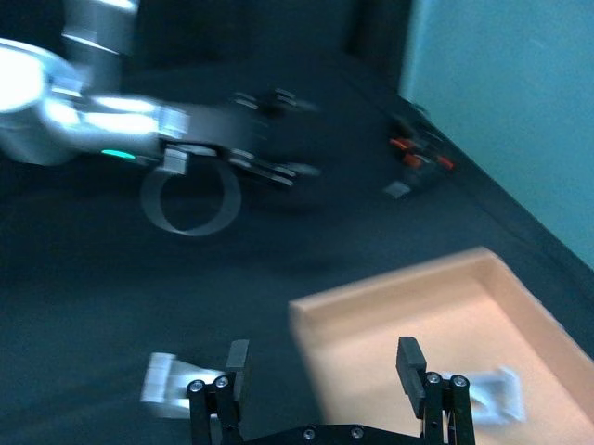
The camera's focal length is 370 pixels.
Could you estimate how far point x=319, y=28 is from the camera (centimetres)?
89.5 cm
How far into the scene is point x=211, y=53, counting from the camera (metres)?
0.846 m
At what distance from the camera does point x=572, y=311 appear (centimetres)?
35.8 cm
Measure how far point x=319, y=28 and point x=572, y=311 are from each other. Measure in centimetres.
81.1 cm
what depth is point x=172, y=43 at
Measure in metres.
0.805 m
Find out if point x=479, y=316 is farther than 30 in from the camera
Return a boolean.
false
